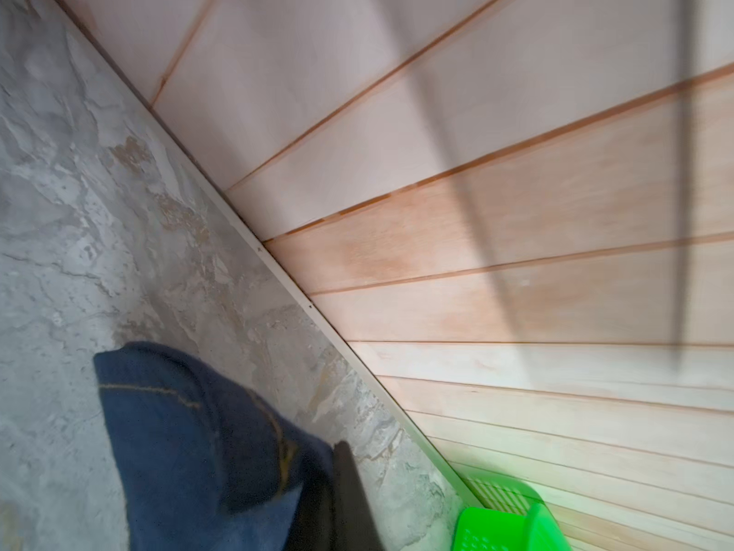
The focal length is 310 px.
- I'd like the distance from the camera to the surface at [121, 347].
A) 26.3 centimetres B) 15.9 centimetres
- B
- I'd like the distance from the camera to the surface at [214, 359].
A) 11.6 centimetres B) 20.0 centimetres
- B
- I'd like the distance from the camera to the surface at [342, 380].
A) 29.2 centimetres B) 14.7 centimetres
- A
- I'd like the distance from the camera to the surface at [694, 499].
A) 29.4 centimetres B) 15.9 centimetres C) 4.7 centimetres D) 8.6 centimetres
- A
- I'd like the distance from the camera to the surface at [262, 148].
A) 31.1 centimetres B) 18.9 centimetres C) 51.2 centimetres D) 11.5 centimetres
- B
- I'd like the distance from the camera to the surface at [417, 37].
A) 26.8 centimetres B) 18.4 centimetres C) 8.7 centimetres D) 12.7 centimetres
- D
